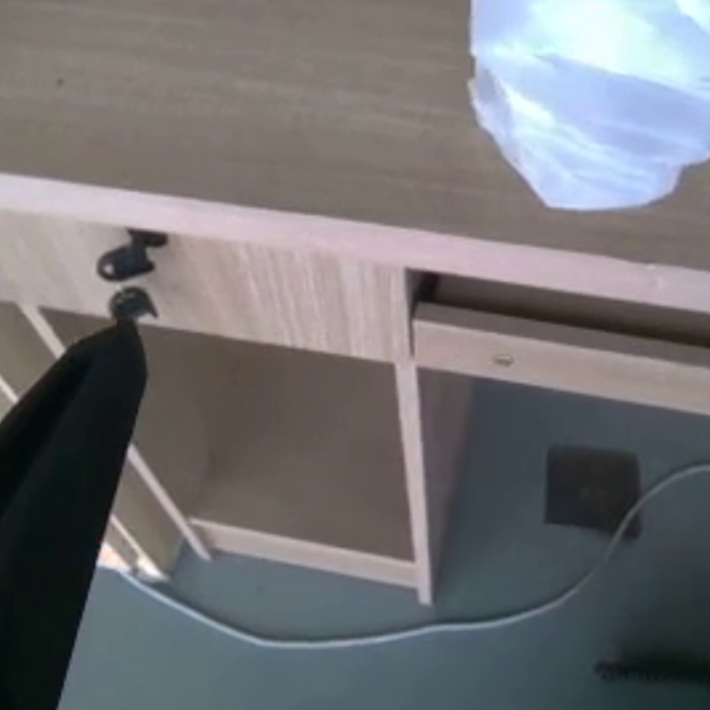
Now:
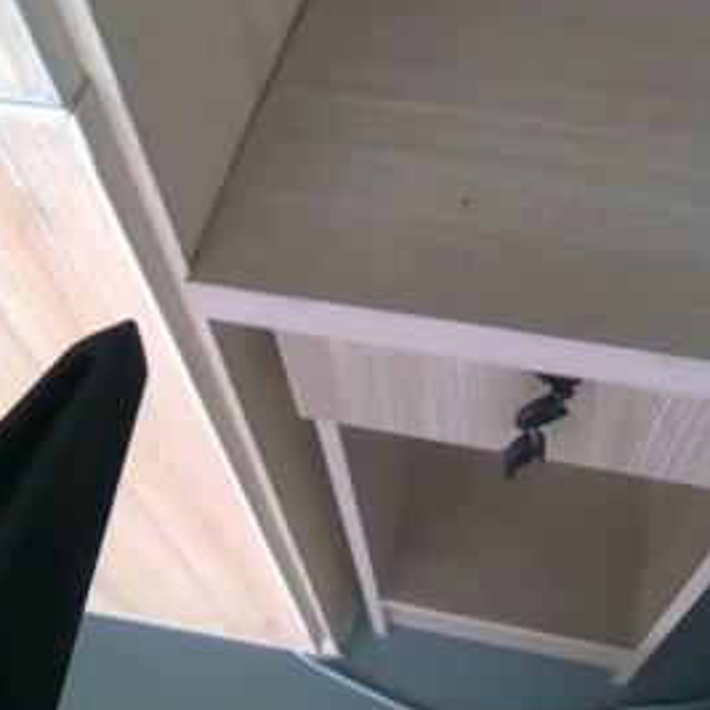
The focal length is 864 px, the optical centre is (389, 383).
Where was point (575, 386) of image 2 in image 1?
[167, 243]
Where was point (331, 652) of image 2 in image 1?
[153, 574]
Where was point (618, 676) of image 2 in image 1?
[421, 595]
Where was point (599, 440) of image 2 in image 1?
[221, 306]
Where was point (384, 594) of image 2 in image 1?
[188, 512]
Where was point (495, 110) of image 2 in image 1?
[113, 9]
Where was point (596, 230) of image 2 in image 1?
[165, 102]
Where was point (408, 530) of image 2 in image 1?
[219, 455]
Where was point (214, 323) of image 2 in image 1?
out of view
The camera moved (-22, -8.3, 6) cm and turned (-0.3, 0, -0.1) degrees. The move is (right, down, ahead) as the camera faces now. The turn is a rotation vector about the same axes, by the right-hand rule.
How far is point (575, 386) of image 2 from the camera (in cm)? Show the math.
Same point in image 1: (167, 243)
Lens distortion: small
Without the rotation = (167, 243) rotated by (0.3, 0, 0.1) degrees = (167, 238)
Parallax in x = 167 - 575 = -408 px
Pixels from centre = 167 - 389 = -222 px
Depth = (focal length × move right - pixels from centre × move ahead) / parallax = (864 × (-22) - (-222) × 6) / (-408) = (-19008 - (-1332)) / (-408) = -17676 / (-408) = 43.3 cm
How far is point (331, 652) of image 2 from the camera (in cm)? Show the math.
Same point in image 1: (153, 574)
Lens distortion: small
Without the rotation = (153, 574) rotated by (0.3, 0, 0.1) degrees = (153, 569)
Parallax in x = 153 - 331 = -178 px
Pixels from centre = 153 - 389 = -236 px
Depth = (focal length × move right - pixels from centre × move ahead) / parallax = (864 × (-22) - (-236) × 6) / (-178) = (-19008 - (-1416)) / (-178) = -17592 / (-178) = 98.8 cm
